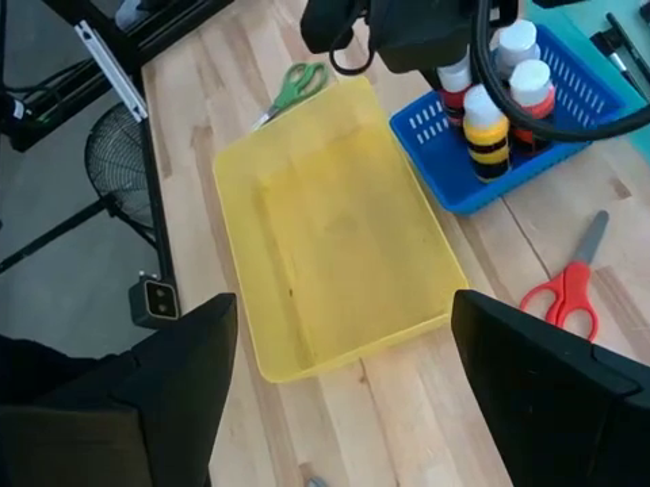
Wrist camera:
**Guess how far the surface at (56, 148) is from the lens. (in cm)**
approx. 226.2 centimetres

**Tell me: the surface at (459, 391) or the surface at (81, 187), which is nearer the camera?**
the surface at (459, 391)

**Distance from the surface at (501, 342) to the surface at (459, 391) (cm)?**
approx. 30.7 centimetres

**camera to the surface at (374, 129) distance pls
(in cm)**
approx. 48.4 centimetres

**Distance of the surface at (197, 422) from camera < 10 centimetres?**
yes

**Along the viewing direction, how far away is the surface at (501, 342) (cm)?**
approx. 9.1 centimetres

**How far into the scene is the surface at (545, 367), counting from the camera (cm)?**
approx. 7.8 centimetres

